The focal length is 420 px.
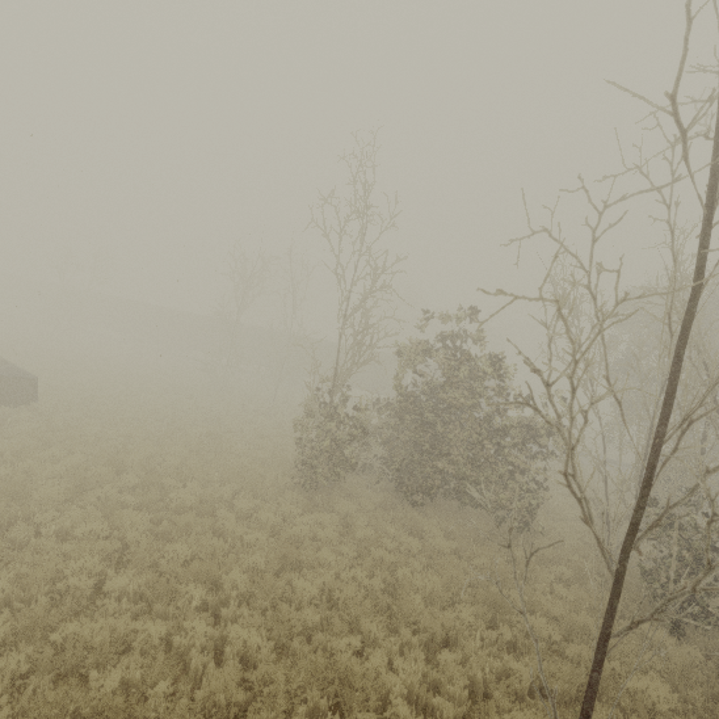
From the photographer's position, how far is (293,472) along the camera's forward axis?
51.0 feet

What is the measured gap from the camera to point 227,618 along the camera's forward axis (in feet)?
24.6

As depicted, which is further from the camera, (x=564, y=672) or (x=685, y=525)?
(x=685, y=525)

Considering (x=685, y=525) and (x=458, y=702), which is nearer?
(x=458, y=702)

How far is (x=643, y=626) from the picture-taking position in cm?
951

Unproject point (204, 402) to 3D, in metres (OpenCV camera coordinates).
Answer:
(-8.81, 2.41, 24.22)

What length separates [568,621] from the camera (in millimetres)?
9269

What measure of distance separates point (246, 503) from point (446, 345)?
311 inches

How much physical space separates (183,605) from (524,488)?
9885mm

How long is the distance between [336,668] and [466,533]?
24.7ft

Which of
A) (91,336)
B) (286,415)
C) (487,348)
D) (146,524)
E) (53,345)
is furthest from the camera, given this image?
(487,348)

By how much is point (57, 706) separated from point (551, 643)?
8656 mm

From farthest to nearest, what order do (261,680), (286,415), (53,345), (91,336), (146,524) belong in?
(91,336)
(53,345)
(286,415)
(146,524)
(261,680)

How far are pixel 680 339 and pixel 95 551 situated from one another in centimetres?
972

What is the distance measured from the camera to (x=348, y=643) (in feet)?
23.3

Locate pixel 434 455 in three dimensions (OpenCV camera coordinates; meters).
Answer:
(2.44, 3.09, 13.63)

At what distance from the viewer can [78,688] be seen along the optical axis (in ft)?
16.8

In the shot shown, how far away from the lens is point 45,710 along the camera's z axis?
4.98m

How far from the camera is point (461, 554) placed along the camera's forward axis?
11.9m

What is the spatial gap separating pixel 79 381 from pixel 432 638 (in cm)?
2354

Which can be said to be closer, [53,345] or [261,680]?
[261,680]
